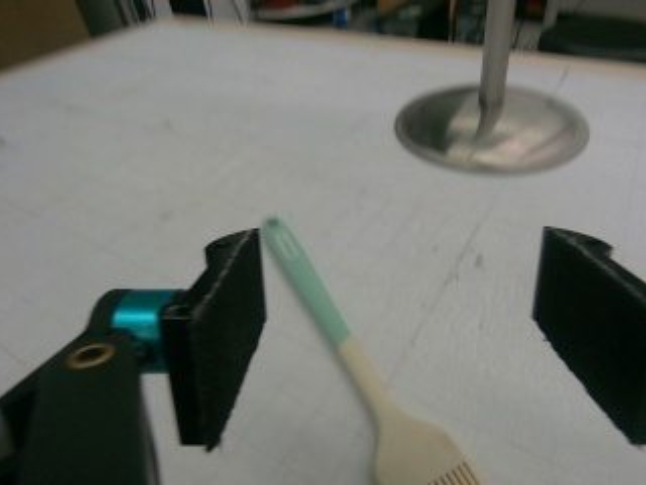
**Question:** From pixel (301,245), how far is pixel (118,225) in inches? Number only.
**Answer:** 4.9

**Question:** Can you tell how far pixel (112,81) is from the camera in inches? Number only.
**Answer:** 19.9

**Question:** At what distance from the camera does pixel (576,330) appear in inches? Number only.
**Answer:** 3.3

